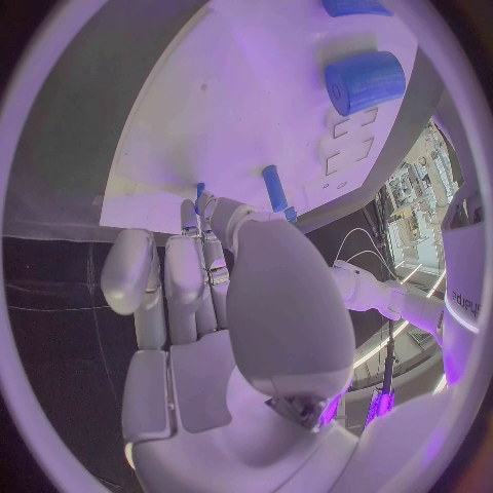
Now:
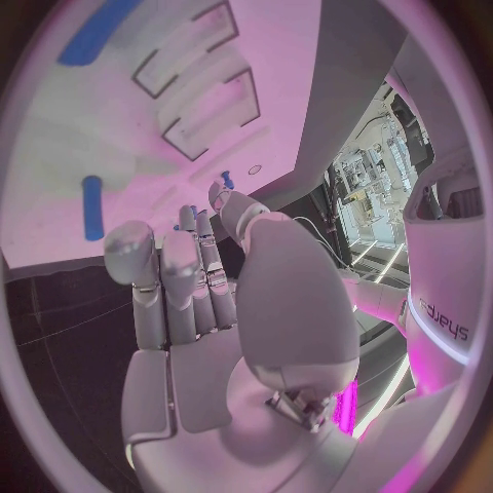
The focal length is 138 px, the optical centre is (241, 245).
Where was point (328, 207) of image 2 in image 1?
[378, 223]
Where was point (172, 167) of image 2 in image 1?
[303, 174]
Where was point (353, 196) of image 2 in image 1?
[400, 213]
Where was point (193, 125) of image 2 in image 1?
[340, 155]
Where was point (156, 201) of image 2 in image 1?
hidden
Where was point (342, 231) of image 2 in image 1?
[389, 250]
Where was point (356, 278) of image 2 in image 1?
[404, 290]
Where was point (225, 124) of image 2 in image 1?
[351, 158]
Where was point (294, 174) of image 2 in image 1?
[359, 189]
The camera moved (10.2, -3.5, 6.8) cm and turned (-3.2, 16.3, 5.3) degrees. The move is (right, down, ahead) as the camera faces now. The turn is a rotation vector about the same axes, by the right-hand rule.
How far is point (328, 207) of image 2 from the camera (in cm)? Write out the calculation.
In image 1: (378, 223)
Lens distortion: too large to triangulate
Estimated depth ~ 65.3 cm
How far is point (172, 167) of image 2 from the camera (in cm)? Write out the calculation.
In image 1: (303, 174)
Lens distortion: too large to triangulate
Estimated depth ~ 12.6 cm
